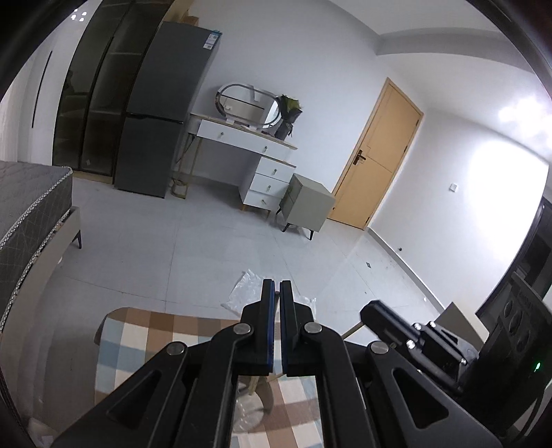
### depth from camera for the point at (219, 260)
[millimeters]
1268 millimeters.

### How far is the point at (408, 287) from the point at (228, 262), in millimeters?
2033 millimeters.

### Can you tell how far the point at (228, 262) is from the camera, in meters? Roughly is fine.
1.29 meters.

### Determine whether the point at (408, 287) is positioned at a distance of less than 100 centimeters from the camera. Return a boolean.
False

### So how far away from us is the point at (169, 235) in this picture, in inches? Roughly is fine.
49 inches.

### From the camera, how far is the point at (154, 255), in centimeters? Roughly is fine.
105 centimeters.

